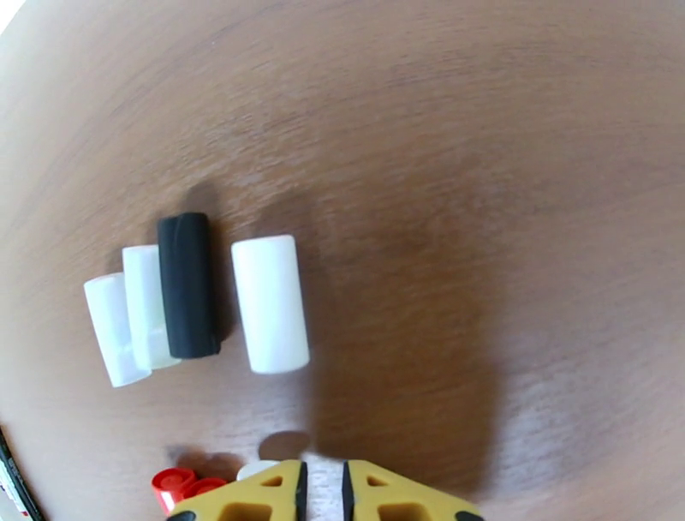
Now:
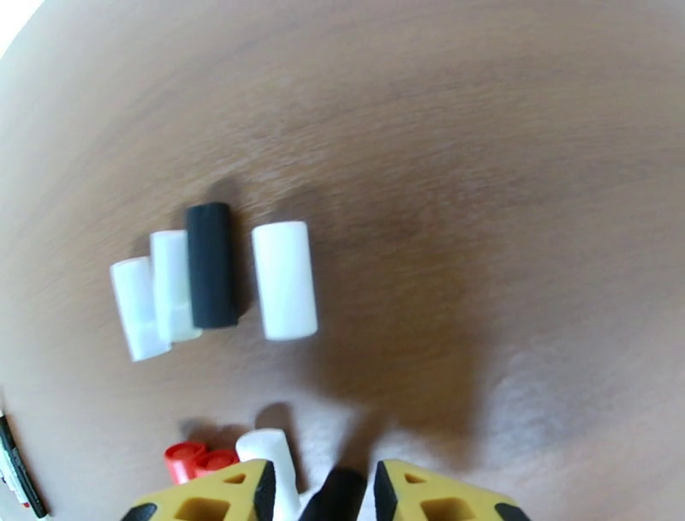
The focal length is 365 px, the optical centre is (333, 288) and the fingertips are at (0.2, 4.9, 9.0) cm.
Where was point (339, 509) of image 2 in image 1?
out of view
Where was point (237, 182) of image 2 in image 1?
[216, 186]
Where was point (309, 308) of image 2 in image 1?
[299, 336]
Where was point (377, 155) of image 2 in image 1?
[377, 153]
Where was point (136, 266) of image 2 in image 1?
[110, 283]
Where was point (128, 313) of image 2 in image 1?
[103, 335]
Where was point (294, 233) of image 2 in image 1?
[279, 250]
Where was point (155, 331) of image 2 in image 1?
[133, 356]
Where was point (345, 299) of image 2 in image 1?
[342, 323]
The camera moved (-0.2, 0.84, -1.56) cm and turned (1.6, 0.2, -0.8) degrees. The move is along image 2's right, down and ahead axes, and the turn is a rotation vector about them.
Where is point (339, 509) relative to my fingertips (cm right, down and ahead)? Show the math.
Same point in image 1: out of view, so can't triangulate
Depth by eye ≈ 9.4 cm
Right of the camera ≈ 0.2 cm
Down from the camera ≈ 6.7 cm
Offset = (right, down, depth) - fingertips = (0.2, 6.7, 9.4) - (0.2, 4.9, 9.0) = (0.0, 1.8, 0.4) cm
Between the fingers? maybe
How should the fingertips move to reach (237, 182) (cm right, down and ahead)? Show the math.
Same point in image 1: (216, 186)
Lens distortion: too large to triangulate
Depth by eye ≈ 11.3 cm
Right of the camera ≈ -3.2 cm
Down from the camera ≈ -3.5 cm
Offset = (right, down, depth) - fingertips = (-3.2, -3.5, 11.3) - (0.2, 4.9, 9.0) = (-3.4, -8.4, 2.3) cm
Between the fingers? no
